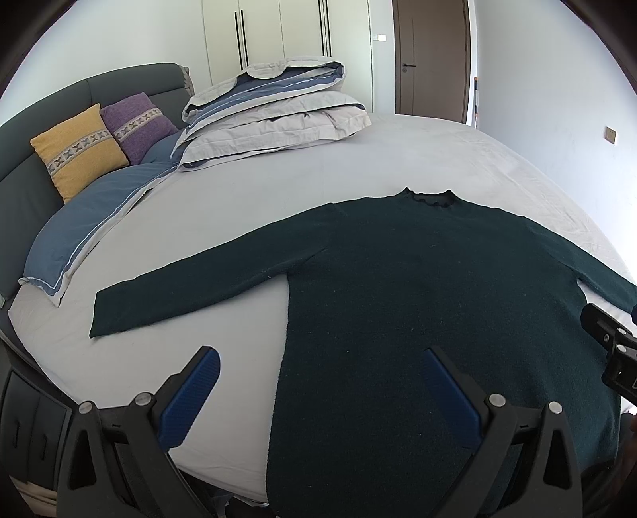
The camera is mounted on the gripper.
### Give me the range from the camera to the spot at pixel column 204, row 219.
0.452 metres

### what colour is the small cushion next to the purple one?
yellow

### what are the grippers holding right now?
they aren't holding anything.

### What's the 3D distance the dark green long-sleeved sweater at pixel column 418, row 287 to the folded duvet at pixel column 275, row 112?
0.787 metres

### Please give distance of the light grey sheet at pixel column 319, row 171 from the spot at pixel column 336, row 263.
0.355 metres

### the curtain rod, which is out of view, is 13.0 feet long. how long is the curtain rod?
the curtain rod is 13.0 feet long.

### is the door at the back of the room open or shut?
shut

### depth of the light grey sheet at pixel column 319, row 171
0.562 metres

